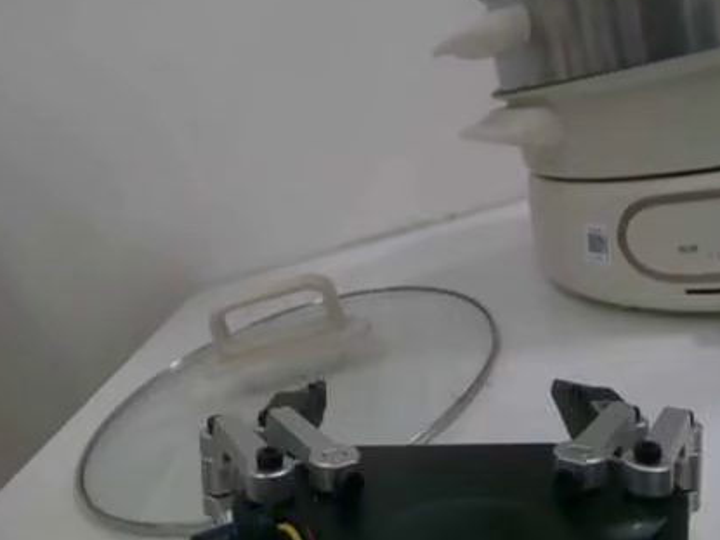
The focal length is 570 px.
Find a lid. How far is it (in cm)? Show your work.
Location: (396, 346)
Endpoints: (78, 471), (487, 312)
Apparent span = sqrt((487 - 78)^2 + (471 - 312)^2) = 439 px
Physical span: about 29.3 cm
Depth = focal length * physical span / apparent span = 570 * 29.3 / 439 = 38.0 cm
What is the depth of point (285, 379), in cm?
41.0
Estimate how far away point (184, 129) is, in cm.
69.8
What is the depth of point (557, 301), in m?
0.413
